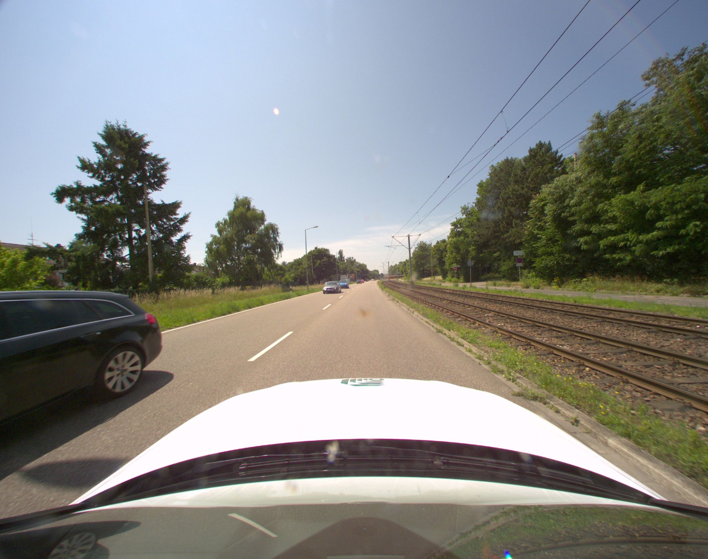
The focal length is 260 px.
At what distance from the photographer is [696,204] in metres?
12.8

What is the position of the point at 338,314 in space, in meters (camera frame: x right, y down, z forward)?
(-0.90, 1.57, 11.37)

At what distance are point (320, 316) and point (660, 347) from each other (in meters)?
9.36

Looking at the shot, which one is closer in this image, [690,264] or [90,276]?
[690,264]

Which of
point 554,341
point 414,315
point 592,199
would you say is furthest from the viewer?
point 592,199

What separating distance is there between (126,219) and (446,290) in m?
29.6

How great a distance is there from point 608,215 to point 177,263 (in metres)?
35.9

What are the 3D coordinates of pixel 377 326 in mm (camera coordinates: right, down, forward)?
(601, 1535, 8465)

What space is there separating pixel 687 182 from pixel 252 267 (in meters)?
51.3

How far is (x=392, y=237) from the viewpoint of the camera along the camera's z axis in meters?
36.4

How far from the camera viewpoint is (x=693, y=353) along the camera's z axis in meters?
4.64

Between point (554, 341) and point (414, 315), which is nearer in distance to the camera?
point (554, 341)

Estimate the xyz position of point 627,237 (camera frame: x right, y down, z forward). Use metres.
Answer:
(16.28, -2.44, 16.07)

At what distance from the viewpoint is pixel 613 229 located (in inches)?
723

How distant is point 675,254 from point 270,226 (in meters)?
38.7

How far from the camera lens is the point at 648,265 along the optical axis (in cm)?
1594

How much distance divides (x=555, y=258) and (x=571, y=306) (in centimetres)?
1397

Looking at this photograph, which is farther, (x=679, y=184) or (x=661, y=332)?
(x=679, y=184)

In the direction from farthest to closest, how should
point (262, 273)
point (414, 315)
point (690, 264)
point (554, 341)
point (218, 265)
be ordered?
point (262, 273) → point (218, 265) → point (690, 264) → point (414, 315) → point (554, 341)

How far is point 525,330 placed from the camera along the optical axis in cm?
726

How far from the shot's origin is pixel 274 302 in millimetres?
19736

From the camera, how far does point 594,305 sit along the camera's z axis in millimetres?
10023

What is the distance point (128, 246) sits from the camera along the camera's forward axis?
990 inches
